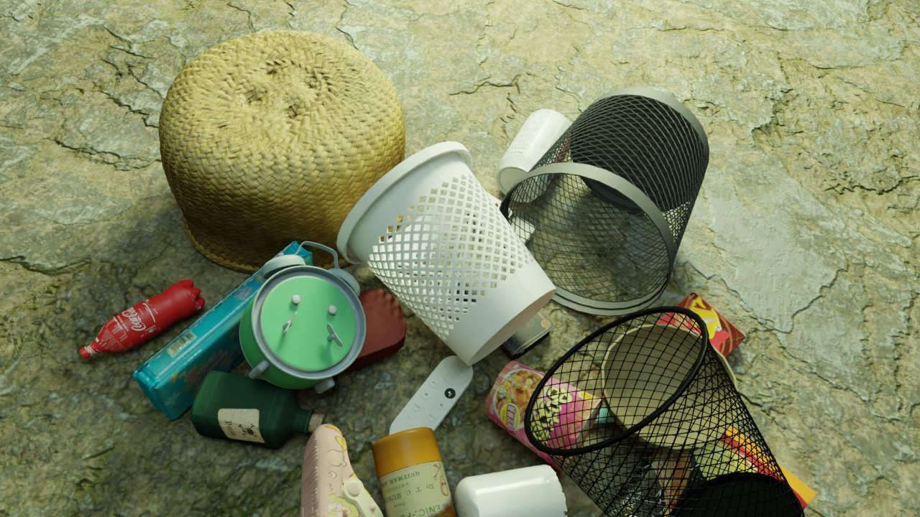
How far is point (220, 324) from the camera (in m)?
0.727
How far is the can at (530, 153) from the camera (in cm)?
96.8
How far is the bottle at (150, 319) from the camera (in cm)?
76.7
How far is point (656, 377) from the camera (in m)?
0.735
